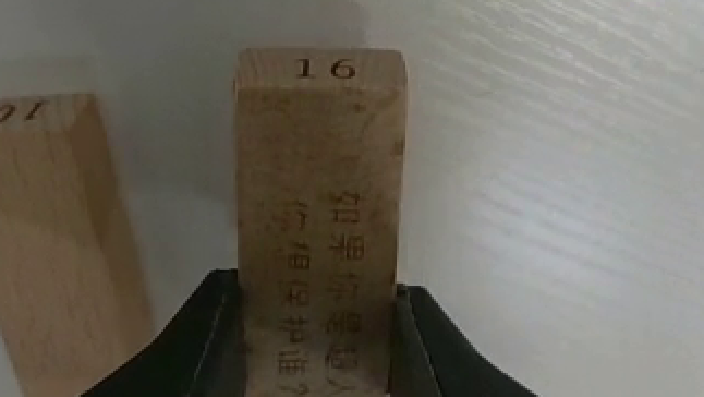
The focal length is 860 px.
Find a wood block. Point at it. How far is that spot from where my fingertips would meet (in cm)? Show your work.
Where the fingertips would meet: at (315, 299), depth ≈ 14.9 cm
Wood block: at (323, 114), depth ≈ 11.7 cm
Ahead = object depth - fingertip depth = 11.7 - 14.9 = -3.2 cm
Right of the fingertips ≈ 0.2 cm
Down from the fingertips ≈ -3.0 cm
Total distance = √(ahead² + right² + down²) = √((-3.2)² + 0.2² + (-3.0)²) = 4.4 cm
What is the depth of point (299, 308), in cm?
13.3
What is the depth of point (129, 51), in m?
0.14
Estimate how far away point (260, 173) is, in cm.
12.2
